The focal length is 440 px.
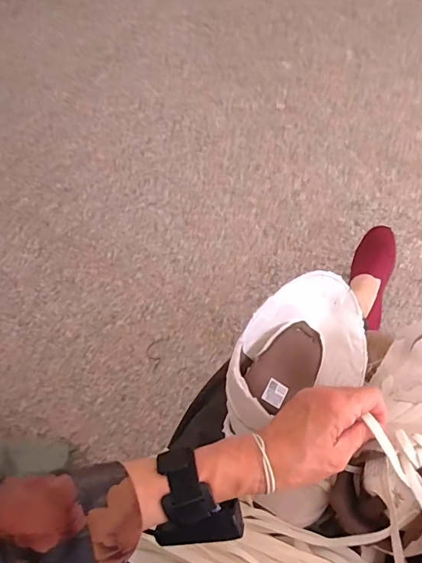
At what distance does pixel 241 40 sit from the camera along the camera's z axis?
1.270 m

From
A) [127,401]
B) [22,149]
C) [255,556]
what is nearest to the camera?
[255,556]

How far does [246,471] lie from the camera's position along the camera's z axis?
308mm

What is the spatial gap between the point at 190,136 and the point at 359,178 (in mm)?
409

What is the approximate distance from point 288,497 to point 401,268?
68.9cm

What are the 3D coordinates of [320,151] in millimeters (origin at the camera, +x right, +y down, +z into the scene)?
(268, -293, 1105)

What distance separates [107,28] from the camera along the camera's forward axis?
1.307 metres

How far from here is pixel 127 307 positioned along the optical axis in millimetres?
984

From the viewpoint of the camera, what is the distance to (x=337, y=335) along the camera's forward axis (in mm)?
486

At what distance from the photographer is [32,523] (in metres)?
0.278

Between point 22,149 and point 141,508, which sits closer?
point 141,508

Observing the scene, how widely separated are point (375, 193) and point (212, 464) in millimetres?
886

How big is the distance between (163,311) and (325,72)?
733 mm

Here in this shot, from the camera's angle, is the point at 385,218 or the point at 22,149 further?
the point at 22,149

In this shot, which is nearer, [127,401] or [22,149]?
[127,401]

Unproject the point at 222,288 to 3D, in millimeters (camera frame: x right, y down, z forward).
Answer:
(30, 25, 981)

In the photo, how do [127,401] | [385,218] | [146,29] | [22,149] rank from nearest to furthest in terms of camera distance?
[127,401] → [385,218] → [22,149] → [146,29]

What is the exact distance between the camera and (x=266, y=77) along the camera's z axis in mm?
1210

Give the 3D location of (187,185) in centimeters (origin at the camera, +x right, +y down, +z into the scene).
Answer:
(-4.4, -20.4, 110.1)

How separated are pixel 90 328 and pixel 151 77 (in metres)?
0.654

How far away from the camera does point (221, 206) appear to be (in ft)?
3.510

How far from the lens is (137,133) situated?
117.2 cm

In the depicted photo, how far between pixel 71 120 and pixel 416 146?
0.808 meters
